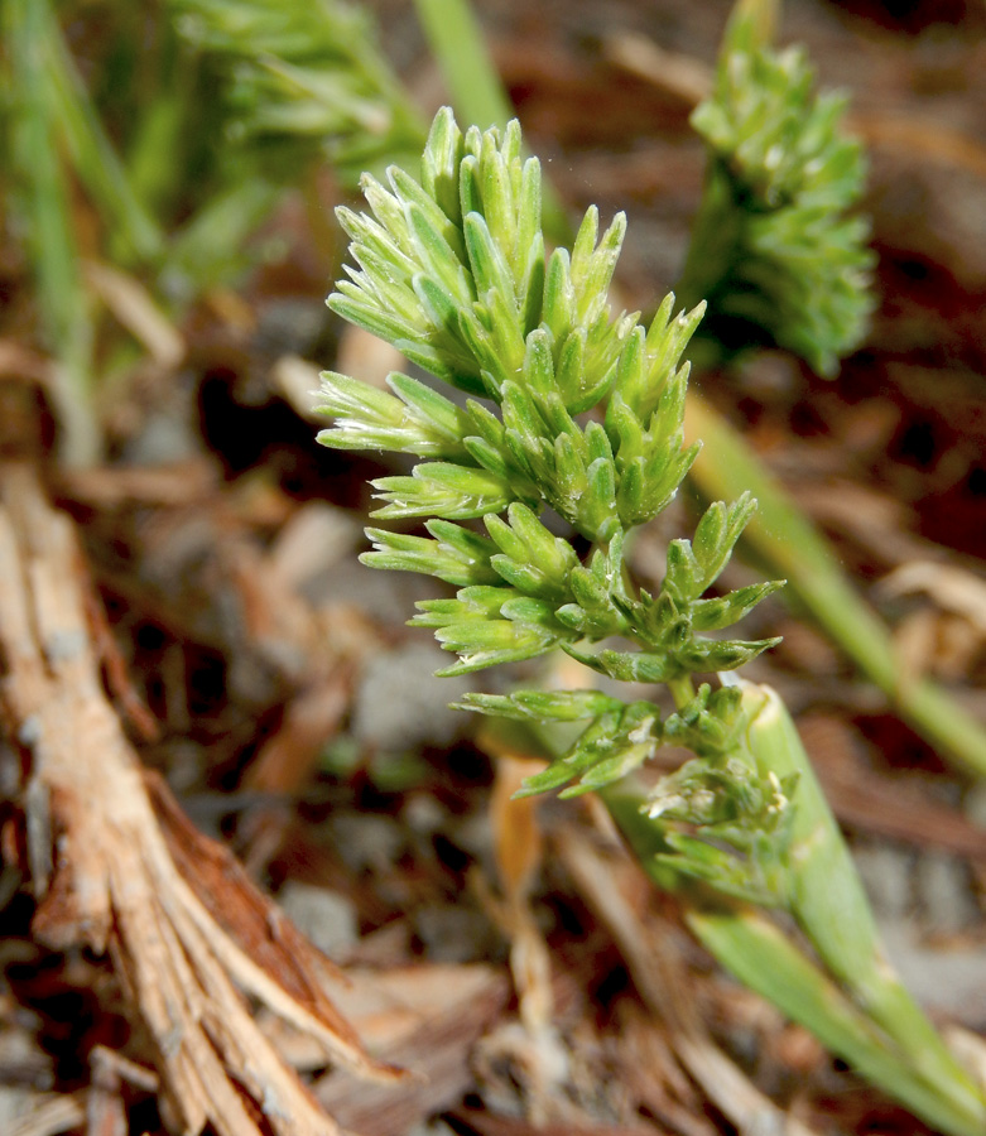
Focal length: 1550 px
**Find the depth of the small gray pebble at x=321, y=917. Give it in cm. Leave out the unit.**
6.9

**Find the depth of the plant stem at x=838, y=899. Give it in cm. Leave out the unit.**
5.5

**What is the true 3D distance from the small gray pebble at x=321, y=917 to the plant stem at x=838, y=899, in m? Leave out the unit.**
0.024

